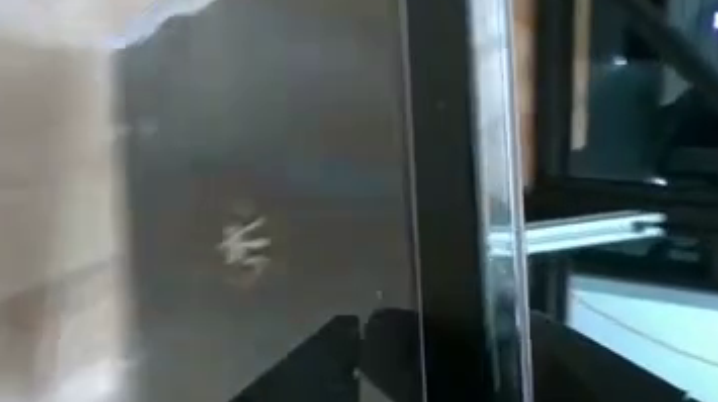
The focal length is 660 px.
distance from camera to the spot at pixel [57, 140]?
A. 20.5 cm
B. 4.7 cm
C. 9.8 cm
A
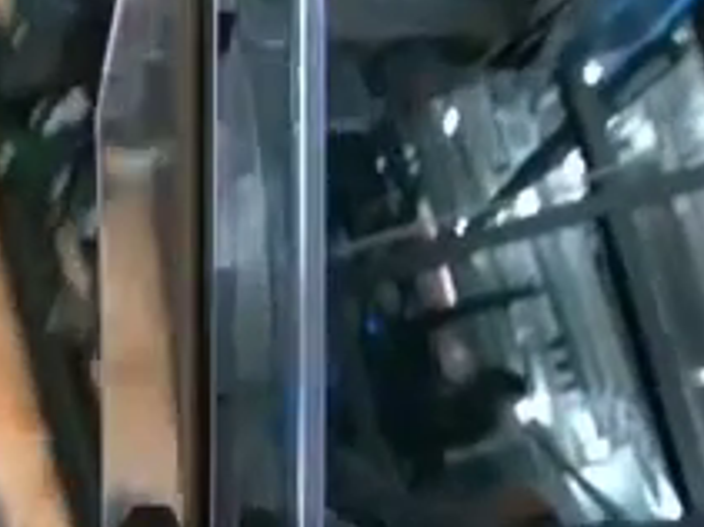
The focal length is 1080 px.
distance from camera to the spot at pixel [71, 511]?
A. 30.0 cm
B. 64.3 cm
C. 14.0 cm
B
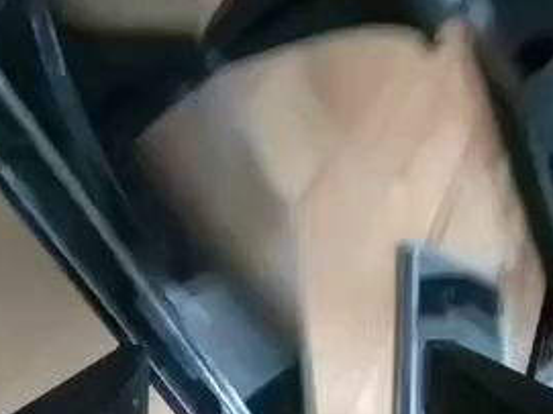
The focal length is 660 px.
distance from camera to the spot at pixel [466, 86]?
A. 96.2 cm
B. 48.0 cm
B
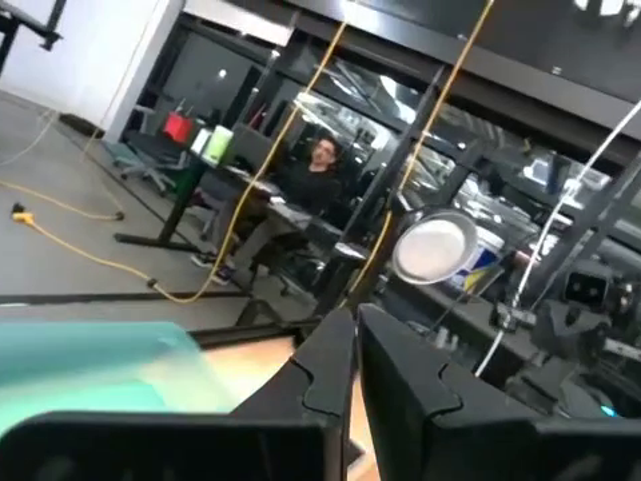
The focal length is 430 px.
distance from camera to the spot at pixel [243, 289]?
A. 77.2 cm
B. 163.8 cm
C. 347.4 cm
C
